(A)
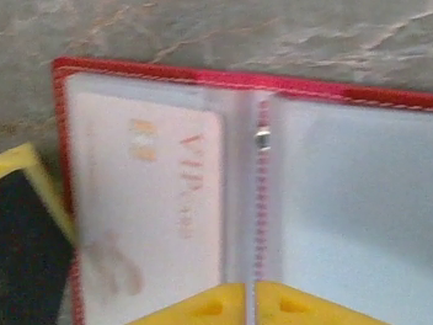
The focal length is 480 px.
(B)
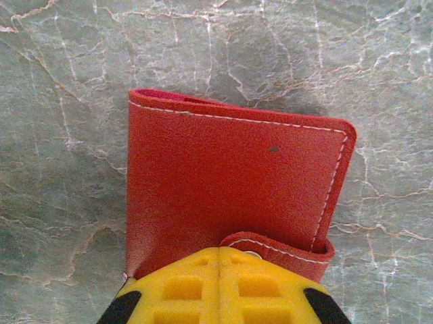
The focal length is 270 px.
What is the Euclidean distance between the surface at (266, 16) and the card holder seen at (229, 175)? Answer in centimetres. 5.5
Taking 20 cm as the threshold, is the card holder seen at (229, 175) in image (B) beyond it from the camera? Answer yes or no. No
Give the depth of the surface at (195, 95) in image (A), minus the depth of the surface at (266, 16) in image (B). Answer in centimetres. 3.8
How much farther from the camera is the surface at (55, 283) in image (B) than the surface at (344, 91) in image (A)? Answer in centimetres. 3.4
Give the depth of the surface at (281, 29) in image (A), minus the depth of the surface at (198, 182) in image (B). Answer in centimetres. 2.3
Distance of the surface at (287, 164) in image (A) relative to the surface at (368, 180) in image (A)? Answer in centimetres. 1.9
